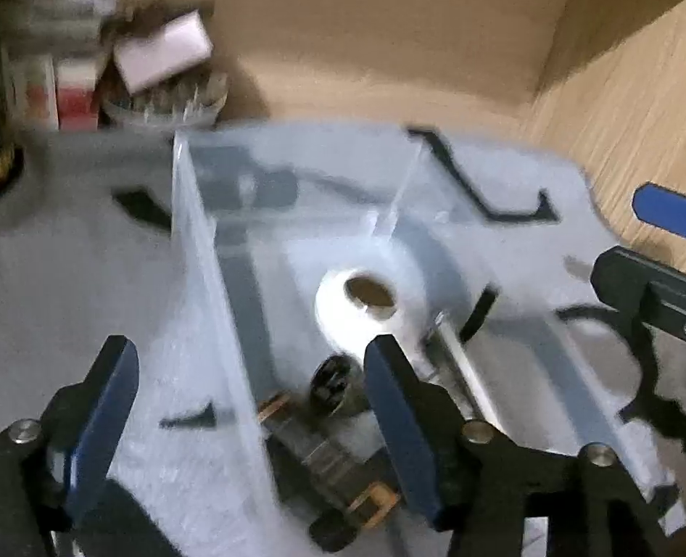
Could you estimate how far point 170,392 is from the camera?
0.201 m
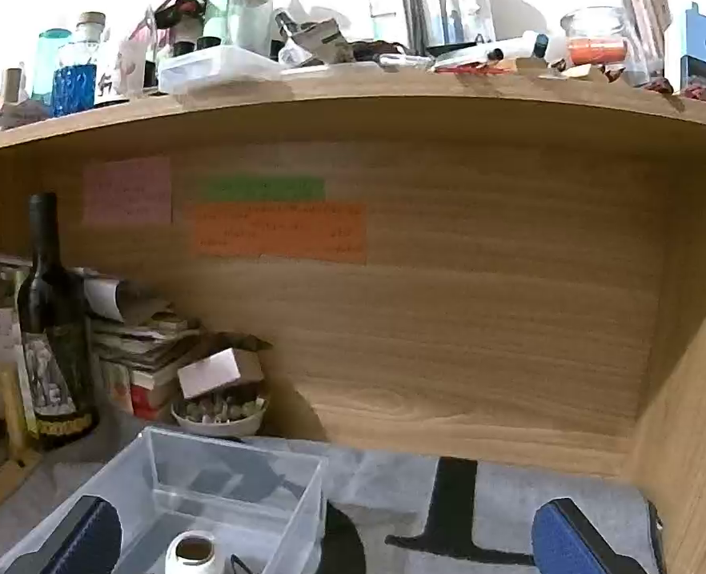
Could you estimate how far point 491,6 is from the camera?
0.459 m
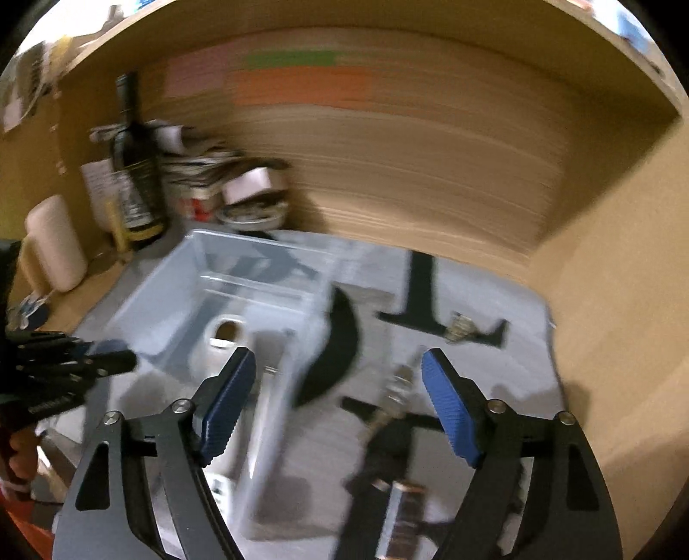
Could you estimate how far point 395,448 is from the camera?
0.181 m
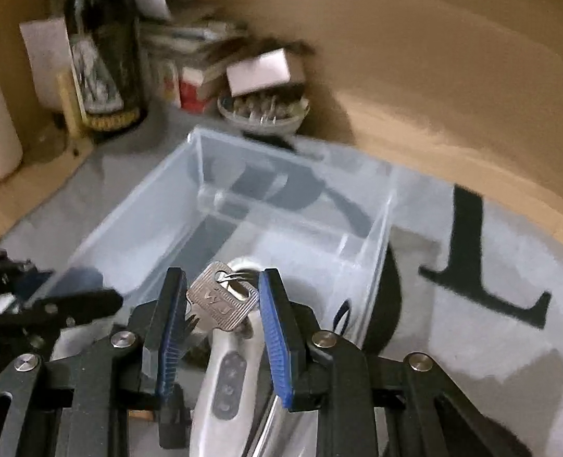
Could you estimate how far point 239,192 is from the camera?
0.272 m
